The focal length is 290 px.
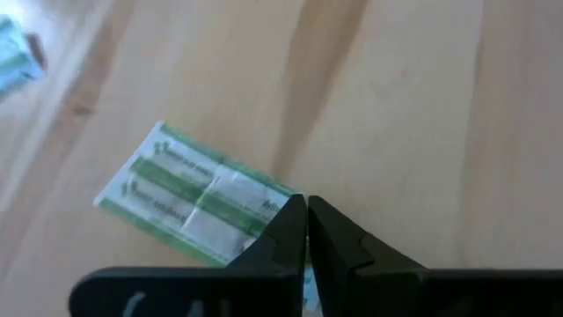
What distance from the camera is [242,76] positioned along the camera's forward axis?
0.130m

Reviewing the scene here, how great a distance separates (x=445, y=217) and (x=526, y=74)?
78 millimetres

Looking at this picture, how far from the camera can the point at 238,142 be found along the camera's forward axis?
0.123 metres

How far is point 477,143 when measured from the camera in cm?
12.2

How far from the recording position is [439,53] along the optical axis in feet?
0.433

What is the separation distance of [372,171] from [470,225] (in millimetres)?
44

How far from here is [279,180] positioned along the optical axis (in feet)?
0.390

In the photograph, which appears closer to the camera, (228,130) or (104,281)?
(104,281)

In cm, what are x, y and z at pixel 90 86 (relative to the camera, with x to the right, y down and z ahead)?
(-8.8, -3.4, 12.9)

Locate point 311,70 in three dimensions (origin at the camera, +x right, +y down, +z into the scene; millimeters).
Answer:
(13, -42, 130)

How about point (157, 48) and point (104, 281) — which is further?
point (157, 48)

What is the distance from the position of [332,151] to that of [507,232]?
0.077 metres

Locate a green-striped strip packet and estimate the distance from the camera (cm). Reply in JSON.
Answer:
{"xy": [198, 198], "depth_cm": 11.7}

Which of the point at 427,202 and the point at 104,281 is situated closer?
the point at 104,281

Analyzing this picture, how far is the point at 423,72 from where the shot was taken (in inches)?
5.12

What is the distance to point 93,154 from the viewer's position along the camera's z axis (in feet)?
0.400

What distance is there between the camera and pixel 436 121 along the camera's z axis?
4.91 inches

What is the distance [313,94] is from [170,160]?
0.225 ft
